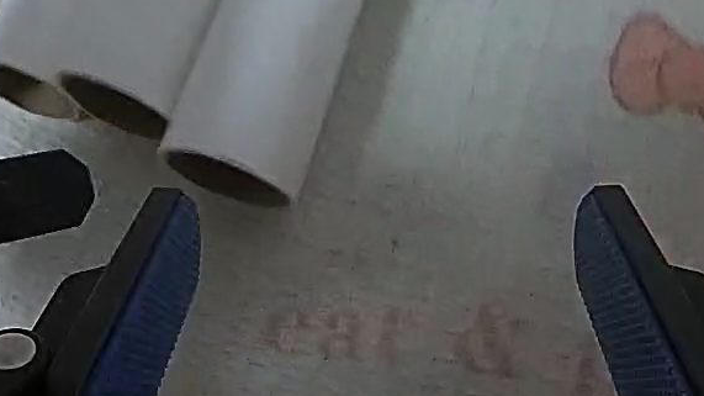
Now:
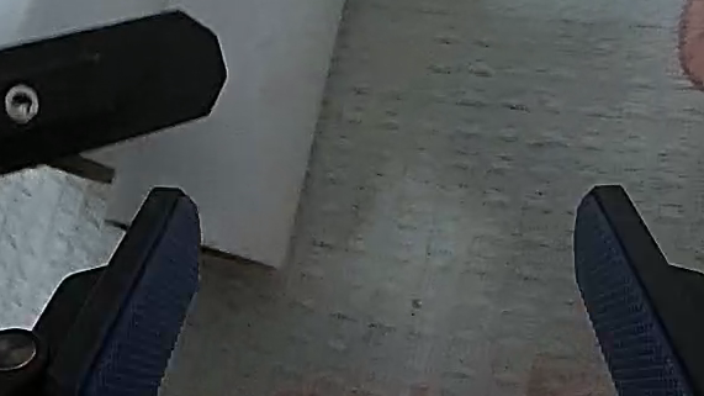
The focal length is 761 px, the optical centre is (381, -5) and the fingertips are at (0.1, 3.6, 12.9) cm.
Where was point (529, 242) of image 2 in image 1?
[487, 203]
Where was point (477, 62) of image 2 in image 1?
[456, 67]
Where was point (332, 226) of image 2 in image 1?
[332, 181]
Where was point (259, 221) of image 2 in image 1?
[282, 170]
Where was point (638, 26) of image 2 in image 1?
[579, 54]
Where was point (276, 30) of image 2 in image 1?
[312, 22]
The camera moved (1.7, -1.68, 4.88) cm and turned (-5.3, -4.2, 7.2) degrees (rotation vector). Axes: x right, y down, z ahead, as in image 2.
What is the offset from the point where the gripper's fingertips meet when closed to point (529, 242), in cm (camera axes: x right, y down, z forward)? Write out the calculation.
Same point in image 1: (487, 203)
Lens distortion: large, but it has little effect on this depth
Without the rotation = (487, 203) rotated by (5.3, 4.2, -7.2) degrees = (563, 113)
Shift in y = 113 − 242 = -129 px
Pixels from centre = 113 − (-5) = 118 px
Depth = (focal length × move down − pixels from centre × move ahead) / shift = (761 × (-1.68) − 118 × 4.88) / (-129) = (-1278.48 − 575.84) / (-129) = -1854.32 / (-129) = 14.4 cm
Right of the camera ≈ 2.9 cm
Down from the camera ≈ 4.9 cm
Offset = (right, down, depth) − fingertips = (2.9, 4.9, 14.4) − (0.1, 3.6, 12.9) = (2.8, 1.3, 1.5) cm
Between the fingers? maybe
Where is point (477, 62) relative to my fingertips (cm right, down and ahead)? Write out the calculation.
Same point in image 1: (456, 67)
Lens distortion: small
Without the rotation = (456, 67) rotated by (5.3, 4.2, -7.2) degrees = (516, -17)
Shift in y = -17 − 62 = -79 px
Pixels from centre = -17 − (-5) = -12 px
Depth = (focal length × move down − pixels from centre × move ahead) / shift = (761 × (-1.68) − (-12) × 4.88) / (-79) = (-1278.48 − (-58.56)) / (-79) = -1219.92 / (-79) = 15.4 cm
Right of the camera = (x − centre x) × depth / focal length = (477 − 381) × 15.4 / 761 = 1.9 cm
Down from the camera = (y − centre y) × depth / focal length = (62 − (-5)) × 15.4 / 761 = 1.4 cm
Offset = (right, down, depth) − fingertips = (1.9, 1.4, 15.4) − (0.1, 3.6, 12.9) = (1.8, -2.2, 2.5) cm
Between the fingers? no
